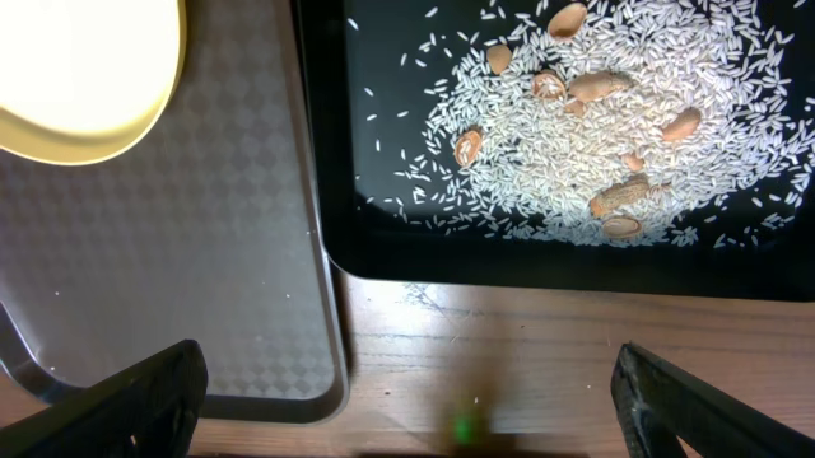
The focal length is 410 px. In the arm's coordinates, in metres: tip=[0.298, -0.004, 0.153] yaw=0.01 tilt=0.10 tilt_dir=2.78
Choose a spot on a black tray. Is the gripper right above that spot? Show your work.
Black tray: pixel (383, 248)
Where the gripper would land: (431, 181)
Offset right in the picture ≈ -0.028 m
Offset up in the picture ≈ -0.042 m
Picture right, in the arm's axes = (cos(yaw), sin(yaw)) = (cos(0.01), sin(0.01)) = (1.000, 0.010)
Picture up, in the arm's axes = (-sin(yaw), cos(yaw)) = (-0.010, 1.000)
Move = offset right × picture right + offset up × picture up = -0.028 × (1.000, 0.010) + (-0.042) × (-0.010, 1.000) = (-0.028, -0.042) m
Goal = tip + move = (0.298, -0.004) + (-0.028, -0.042) = (0.270, -0.046) m
Distance to move = √((-0.028)² + (-0.042)²) = 0.050 m
Lined up (within 0.02 m)? 0.050 ≥ 0.02, so no
